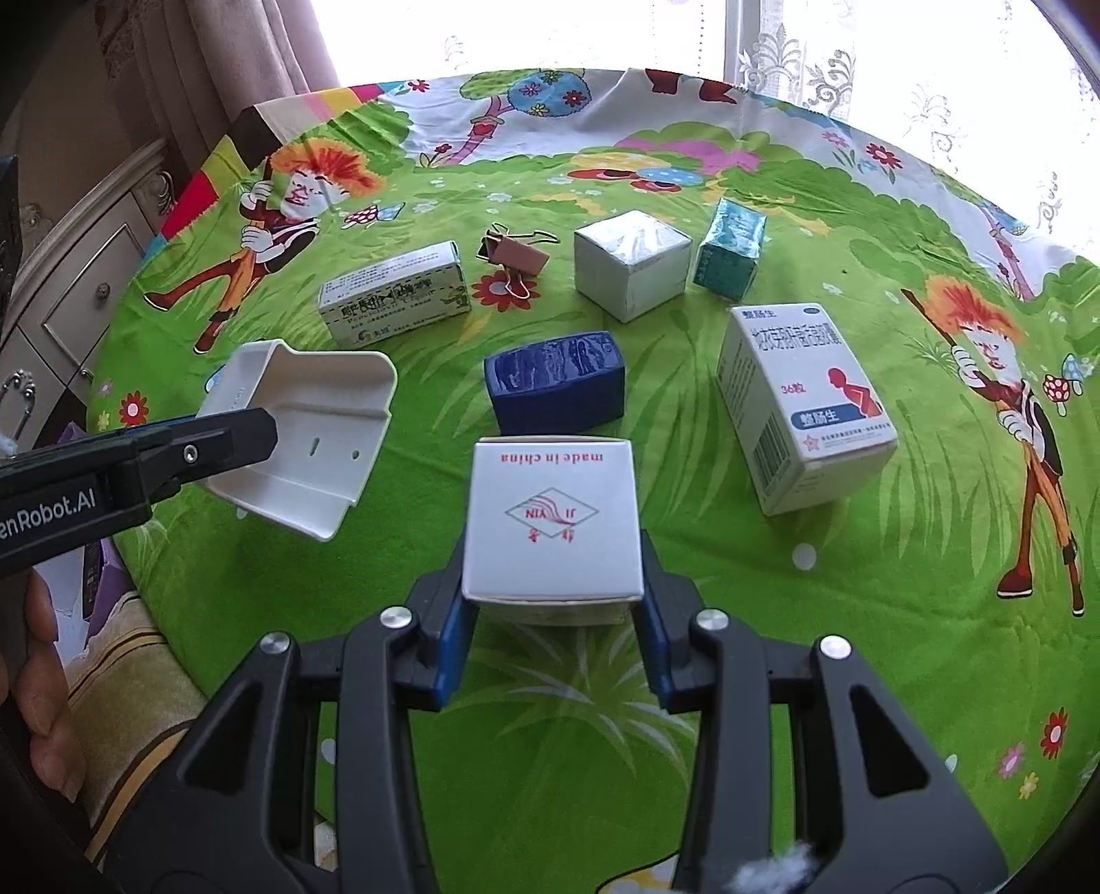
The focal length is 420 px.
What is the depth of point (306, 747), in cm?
5.0
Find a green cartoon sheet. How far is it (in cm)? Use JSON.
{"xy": [555, 771], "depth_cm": 9.6}
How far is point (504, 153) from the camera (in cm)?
36.4
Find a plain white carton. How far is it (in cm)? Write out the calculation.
Position in the image: (551, 516)
Opposite edges: (466, 530), (639, 530)
Size in pixels = 639 - 466 = 173 px
True size ≈ 4.0 cm
Distance from the camera = focal length * true size / size in pixels = 420 * 4.0 / 173 = 9.7 cm
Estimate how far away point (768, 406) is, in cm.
12.3
